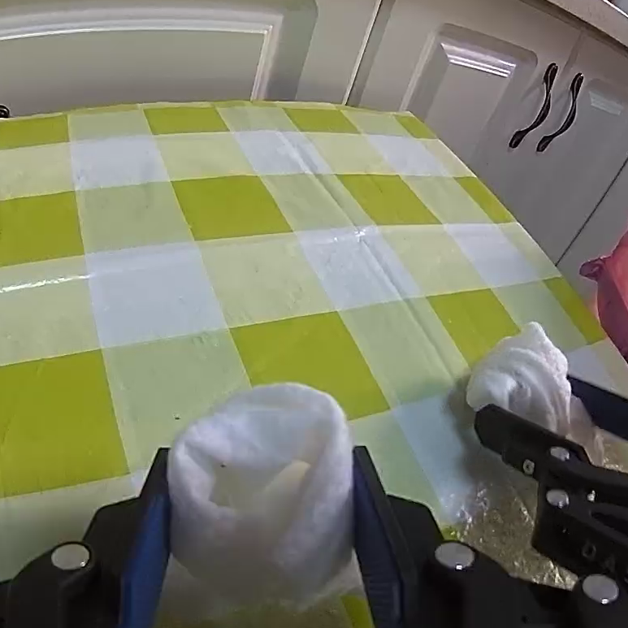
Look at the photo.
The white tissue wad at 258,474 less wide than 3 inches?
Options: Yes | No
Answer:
Yes
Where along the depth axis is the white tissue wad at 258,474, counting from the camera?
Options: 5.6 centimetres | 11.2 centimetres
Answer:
11.2 centimetres
